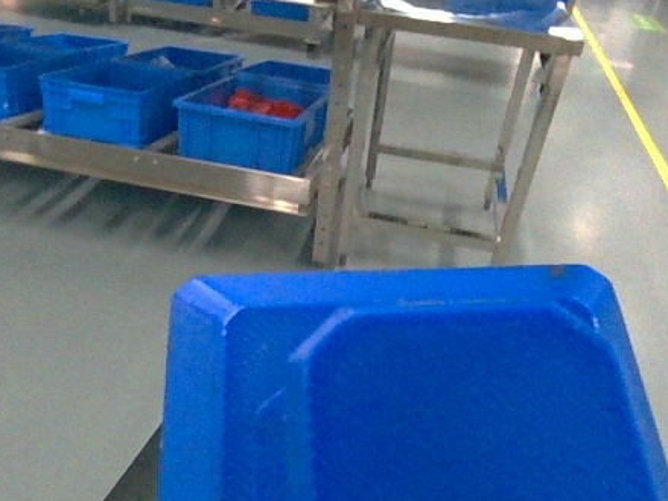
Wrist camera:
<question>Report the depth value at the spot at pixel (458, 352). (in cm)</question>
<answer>I'd say 6.1 cm.</answer>
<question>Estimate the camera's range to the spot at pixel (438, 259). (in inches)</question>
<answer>Roughly 80.4 in.</answer>
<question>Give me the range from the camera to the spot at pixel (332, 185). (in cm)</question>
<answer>Approximately 177.7 cm.</answer>
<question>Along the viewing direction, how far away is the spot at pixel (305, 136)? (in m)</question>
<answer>Maybe 1.726 m.</answer>
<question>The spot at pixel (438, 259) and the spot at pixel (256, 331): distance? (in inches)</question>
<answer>Roughly 79.1 in in a straight line.</answer>
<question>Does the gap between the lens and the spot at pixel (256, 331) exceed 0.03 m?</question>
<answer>Yes.</answer>
